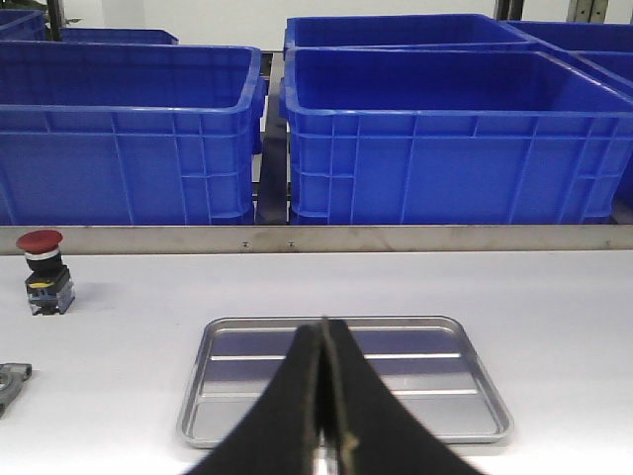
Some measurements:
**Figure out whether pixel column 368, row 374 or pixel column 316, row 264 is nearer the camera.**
Pixel column 368, row 374 is nearer.

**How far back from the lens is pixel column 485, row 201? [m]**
Roughly 0.573 meters from the viewpoint.

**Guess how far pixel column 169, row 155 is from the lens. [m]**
About 0.535 meters.

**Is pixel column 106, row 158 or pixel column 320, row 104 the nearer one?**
The nearer one is pixel column 106, row 158.

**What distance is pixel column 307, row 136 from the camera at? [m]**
Pixel column 307, row 136 sits about 0.527 meters away.

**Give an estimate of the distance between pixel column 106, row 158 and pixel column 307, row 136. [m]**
Around 0.223 meters.

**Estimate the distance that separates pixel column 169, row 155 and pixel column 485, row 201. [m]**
About 0.366 meters.

